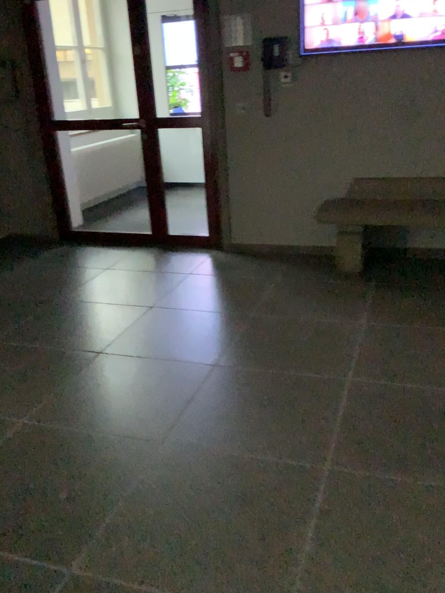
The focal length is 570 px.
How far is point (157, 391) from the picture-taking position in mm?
2777

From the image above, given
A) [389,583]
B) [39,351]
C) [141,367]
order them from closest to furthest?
[389,583]
[141,367]
[39,351]

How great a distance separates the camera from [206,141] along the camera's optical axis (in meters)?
4.68

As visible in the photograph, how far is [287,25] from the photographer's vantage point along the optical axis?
4.08 m

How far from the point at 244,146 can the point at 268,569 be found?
11.4 ft

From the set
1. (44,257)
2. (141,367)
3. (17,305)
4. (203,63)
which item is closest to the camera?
(141,367)

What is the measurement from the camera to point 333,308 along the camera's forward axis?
358cm

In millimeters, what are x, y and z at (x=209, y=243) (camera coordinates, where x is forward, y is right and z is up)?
(4975, -116, 460)

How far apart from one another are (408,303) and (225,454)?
181 cm

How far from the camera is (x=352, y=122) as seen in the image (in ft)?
13.8

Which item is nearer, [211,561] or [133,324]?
[211,561]

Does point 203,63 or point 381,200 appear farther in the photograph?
point 203,63

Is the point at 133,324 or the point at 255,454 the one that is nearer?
the point at 255,454

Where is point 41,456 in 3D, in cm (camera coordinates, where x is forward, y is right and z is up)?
(235, -74, -65)

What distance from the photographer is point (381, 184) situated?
4.24 m

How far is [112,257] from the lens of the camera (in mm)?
4888

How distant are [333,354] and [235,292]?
1113mm

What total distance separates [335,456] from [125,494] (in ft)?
2.66

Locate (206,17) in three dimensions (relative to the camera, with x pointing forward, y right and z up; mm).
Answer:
(4327, -121, 2120)

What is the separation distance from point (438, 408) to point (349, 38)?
2.71 meters

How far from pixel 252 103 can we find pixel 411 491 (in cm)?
326

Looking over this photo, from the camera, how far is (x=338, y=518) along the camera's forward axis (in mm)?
1910

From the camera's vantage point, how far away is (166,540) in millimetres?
1880
